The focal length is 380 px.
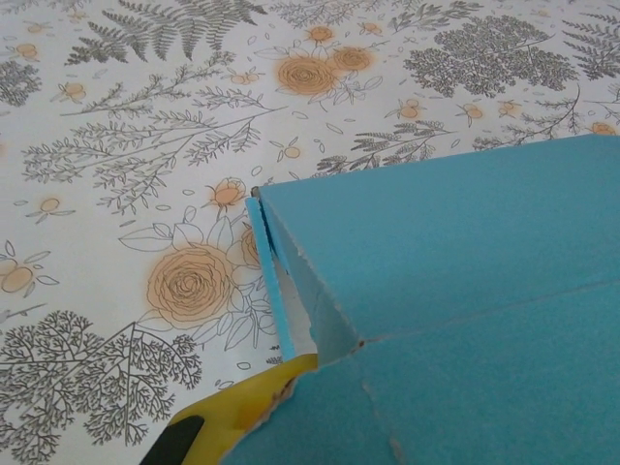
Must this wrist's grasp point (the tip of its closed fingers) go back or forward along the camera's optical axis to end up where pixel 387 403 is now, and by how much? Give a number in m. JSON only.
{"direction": "back", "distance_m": 0.032}

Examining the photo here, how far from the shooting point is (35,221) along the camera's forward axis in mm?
187

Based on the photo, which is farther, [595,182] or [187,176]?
[187,176]

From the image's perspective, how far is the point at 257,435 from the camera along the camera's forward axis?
0.060m

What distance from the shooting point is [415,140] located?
0.794ft

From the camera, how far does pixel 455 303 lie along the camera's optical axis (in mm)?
93

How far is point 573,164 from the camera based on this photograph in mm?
166

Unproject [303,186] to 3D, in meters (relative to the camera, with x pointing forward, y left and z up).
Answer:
(0.167, 0.004, 0.021)

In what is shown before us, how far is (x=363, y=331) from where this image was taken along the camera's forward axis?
0.086m

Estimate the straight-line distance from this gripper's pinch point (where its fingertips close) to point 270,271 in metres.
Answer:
0.072

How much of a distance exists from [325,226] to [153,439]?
0.103 metres

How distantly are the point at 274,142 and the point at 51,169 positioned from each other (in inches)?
4.91

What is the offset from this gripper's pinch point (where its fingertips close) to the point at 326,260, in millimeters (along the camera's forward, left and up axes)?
(21, -2, 26)

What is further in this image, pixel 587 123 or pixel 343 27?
pixel 343 27

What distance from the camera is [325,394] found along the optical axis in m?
0.069

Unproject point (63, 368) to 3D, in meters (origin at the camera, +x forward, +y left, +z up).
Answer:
(0.152, 0.102, -0.055)

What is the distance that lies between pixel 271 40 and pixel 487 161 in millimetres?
200

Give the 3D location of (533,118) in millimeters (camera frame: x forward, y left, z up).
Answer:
(265, -156, 81)

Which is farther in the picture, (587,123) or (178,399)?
(587,123)

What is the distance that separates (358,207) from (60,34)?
0.902 ft

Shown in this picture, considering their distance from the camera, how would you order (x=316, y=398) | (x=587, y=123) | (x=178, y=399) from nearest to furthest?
1. (x=316, y=398)
2. (x=178, y=399)
3. (x=587, y=123)

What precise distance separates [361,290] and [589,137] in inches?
6.87

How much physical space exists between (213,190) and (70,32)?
0.188 metres

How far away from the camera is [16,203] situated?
19.2 centimetres

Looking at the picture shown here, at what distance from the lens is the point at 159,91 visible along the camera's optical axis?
24.8 cm

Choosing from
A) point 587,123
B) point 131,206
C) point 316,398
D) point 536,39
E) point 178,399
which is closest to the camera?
point 316,398

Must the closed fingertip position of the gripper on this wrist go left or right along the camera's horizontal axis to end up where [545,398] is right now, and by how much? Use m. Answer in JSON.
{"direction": "right", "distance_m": 0.037}
